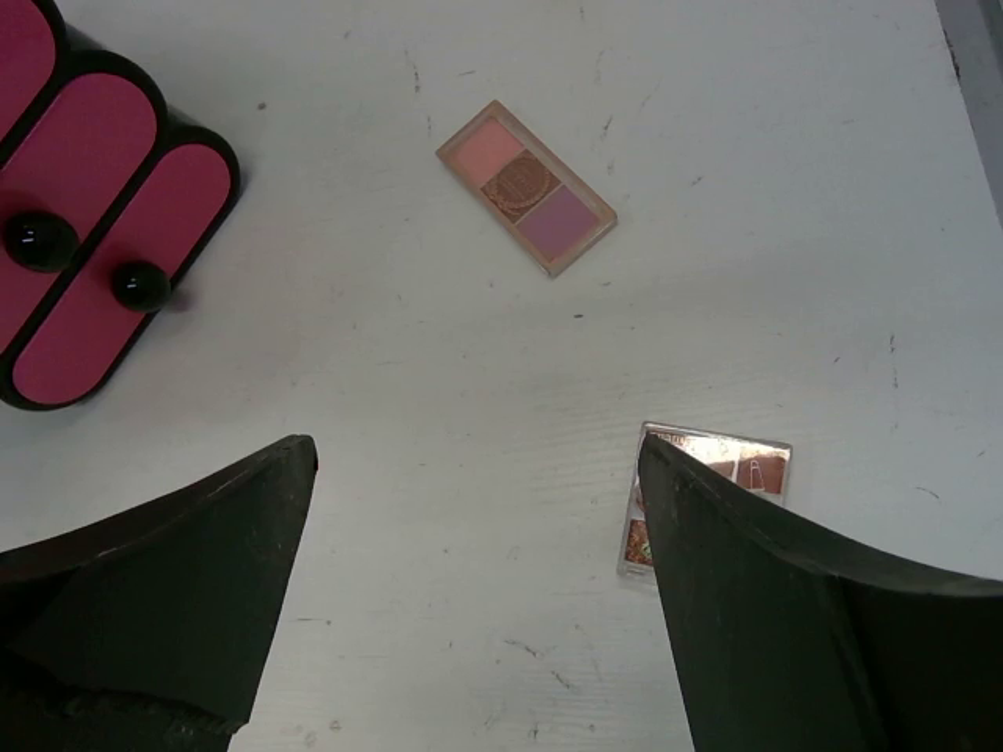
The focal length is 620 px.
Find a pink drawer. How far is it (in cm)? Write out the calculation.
Position in the image: (74, 348)
Opposite edges: (32, 407), (217, 152)
Size in pixels = √((217 - 32)² + (407 - 152)²) = 315 px
Real size ≈ 18.4 cm
Depth = focal length · real size / size in pixels = 620 · 18.4 / 315 = 36.2 cm
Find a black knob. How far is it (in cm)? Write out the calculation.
Position in the image: (39, 238)
Opposite edges: (41, 212), (41, 271)
Size in pixels = 271 - 212 = 59 px
Real size ≈ 2.9 cm
Depth = focal length · real size / size in pixels = 620 · 2.9 / 59 = 30.5 cm
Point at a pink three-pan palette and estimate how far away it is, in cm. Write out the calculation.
Position in the image: (549, 210)
Opposite edges: (496, 216), (556, 159)
Size in pixels = √((556 - 496)² + (216 - 159)²) = 83 px
Real size ≈ 4.5 cm
Depth = focal length · real size / size in pixels = 620 · 4.5 / 83 = 33.6 cm
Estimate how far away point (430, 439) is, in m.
0.32
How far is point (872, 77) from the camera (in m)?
0.30
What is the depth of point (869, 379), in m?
0.27
